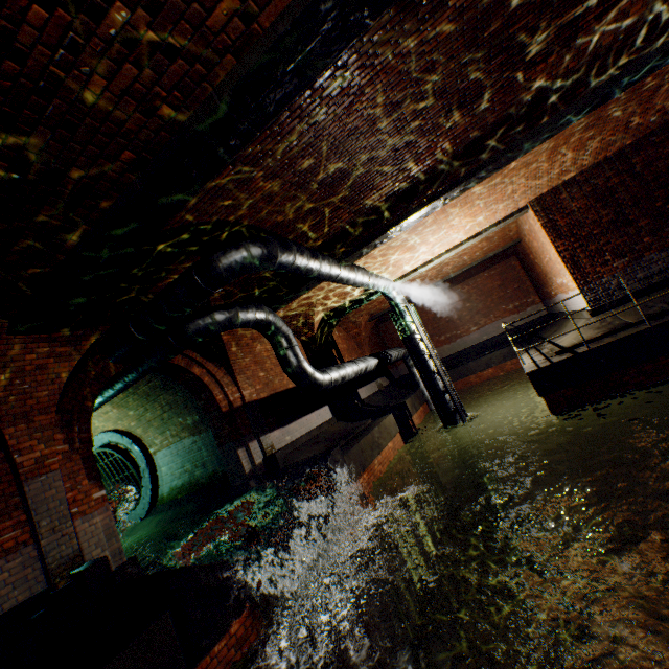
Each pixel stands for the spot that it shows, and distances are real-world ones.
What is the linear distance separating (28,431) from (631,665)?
1125cm

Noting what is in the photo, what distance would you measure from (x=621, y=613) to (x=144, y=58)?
11680 millimetres

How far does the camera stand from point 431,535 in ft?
35.2

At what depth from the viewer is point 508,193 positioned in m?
9.72

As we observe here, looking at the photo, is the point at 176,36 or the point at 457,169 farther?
the point at 457,169

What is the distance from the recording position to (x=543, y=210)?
10.3m

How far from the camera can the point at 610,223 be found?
9.56m

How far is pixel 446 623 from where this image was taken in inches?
321

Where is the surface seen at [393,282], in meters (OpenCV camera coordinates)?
(2.14, -1.87, 12.09)

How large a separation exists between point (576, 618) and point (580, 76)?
10546 mm

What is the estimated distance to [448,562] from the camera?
33.3 feet

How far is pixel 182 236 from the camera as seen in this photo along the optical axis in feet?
16.5

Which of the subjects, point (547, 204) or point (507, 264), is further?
point (507, 264)

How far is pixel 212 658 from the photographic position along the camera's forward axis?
4.26 metres

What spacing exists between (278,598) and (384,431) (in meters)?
6.25

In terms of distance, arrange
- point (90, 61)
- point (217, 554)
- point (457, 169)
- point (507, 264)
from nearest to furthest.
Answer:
point (90, 61) < point (217, 554) < point (457, 169) < point (507, 264)

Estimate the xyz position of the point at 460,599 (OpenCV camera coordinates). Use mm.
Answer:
(3321, 6987, 8820)

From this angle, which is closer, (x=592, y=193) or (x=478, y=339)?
(x=592, y=193)

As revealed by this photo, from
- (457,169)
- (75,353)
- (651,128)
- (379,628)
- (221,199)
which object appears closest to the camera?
(221,199)

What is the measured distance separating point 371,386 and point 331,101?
15.1 m

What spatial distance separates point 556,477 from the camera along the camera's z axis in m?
12.7

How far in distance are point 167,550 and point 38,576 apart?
338 cm

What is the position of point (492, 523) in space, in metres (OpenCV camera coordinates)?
(5.27, 6.28, 11.12)
